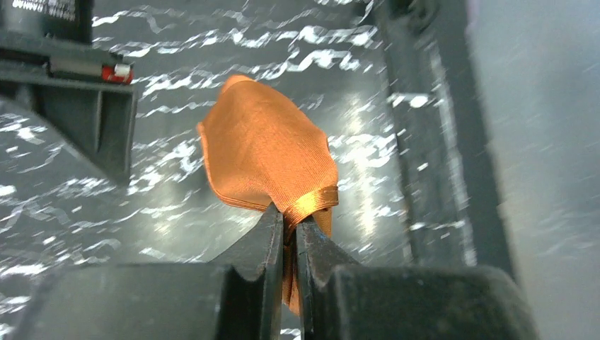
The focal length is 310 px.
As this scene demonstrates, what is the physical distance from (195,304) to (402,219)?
0.383 metres

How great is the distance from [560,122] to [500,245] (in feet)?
0.622

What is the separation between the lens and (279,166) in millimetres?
129

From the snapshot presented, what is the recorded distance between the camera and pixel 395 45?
16.91 inches

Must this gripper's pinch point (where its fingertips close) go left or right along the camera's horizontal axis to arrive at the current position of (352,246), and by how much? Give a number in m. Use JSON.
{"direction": "right", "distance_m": 0.073}

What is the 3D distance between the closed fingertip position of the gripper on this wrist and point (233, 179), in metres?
0.034

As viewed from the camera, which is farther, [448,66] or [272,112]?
[448,66]

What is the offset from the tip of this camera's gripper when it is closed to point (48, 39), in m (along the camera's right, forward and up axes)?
(-0.149, 0.037, 0.100)

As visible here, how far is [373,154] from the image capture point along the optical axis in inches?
15.71

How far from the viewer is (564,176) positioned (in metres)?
0.391

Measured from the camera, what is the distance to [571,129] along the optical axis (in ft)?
1.325

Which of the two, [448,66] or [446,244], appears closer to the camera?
[446,244]

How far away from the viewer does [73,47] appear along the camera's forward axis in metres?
0.193

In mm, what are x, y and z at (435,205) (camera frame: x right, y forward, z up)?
(179, 386, -42)

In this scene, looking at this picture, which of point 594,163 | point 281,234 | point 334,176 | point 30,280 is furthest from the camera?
point 594,163

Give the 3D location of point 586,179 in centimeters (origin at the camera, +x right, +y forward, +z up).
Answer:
(37.7, 39.1, -0.9)

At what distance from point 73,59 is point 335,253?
0.214m

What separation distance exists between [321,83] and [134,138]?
26.2 cm

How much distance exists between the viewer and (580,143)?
1.314 feet

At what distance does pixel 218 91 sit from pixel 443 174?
318 mm

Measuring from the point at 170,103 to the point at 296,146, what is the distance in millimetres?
340

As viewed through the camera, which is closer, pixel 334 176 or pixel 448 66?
pixel 334 176

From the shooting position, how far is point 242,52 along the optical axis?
42.9 centimetres

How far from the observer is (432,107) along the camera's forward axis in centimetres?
41.1

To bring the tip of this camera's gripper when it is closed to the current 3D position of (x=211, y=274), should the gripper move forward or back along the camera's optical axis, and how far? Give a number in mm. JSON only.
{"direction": "back", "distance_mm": 116}

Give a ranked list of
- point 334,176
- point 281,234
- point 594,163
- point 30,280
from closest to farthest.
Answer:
point 281,234
point 334,176
point 30,280
point 594,163

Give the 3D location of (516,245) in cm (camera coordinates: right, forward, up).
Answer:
(27.5, 37.4, -9.0)
